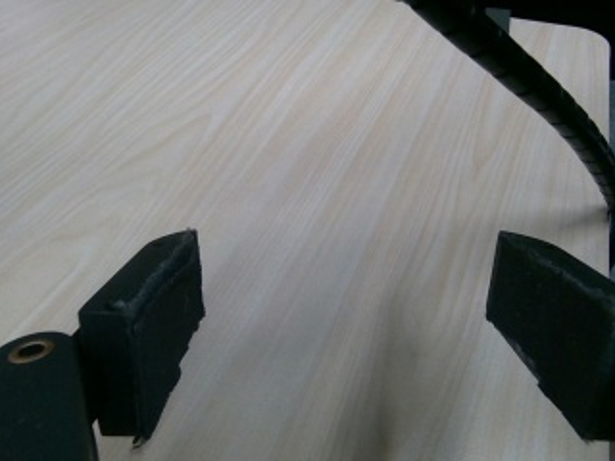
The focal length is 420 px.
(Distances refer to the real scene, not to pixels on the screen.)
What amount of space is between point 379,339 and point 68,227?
166 millimetres

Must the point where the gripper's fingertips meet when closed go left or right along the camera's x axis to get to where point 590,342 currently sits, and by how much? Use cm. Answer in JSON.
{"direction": "right", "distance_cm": 3.8}

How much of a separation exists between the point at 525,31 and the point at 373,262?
259 millimetres

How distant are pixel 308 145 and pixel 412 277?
0.345ft

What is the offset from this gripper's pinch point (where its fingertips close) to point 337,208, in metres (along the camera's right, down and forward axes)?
(0.005, -0.019, 0.103)

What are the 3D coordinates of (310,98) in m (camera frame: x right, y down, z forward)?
(0.002, -0.088, 0.279)

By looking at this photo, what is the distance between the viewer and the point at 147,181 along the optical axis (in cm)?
23.5

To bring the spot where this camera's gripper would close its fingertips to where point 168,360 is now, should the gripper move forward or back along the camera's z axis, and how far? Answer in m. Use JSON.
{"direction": "back", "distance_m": 0.035}

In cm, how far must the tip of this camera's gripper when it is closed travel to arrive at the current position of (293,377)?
7.1

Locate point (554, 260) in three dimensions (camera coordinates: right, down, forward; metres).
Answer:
(0.049, 0.006, 0.082)

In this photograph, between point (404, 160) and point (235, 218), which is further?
point (404, 160)

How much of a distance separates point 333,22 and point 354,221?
0.22 m

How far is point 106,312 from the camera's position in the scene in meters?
0.07

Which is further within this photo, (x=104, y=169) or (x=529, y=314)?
(x=104, y=169)

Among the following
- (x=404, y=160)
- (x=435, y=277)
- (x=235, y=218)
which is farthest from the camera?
(x=404, y=160)

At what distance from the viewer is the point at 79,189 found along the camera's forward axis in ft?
0.77

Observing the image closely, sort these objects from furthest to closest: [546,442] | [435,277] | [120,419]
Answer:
[435,277] > [546,442] > [120,419]

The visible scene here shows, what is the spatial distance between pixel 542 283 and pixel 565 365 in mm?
16

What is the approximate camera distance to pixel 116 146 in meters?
0.26

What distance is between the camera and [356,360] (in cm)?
16.5

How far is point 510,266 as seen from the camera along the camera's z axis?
0.09 m

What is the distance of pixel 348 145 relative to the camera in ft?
0.81

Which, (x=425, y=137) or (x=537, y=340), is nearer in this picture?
(x=537, y=340)

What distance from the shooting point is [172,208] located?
221 millimetres

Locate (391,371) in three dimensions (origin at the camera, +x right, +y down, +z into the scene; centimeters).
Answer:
(3.3, 5.5, 16.2)

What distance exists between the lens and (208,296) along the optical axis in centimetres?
18.6

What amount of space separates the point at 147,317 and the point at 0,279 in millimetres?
174
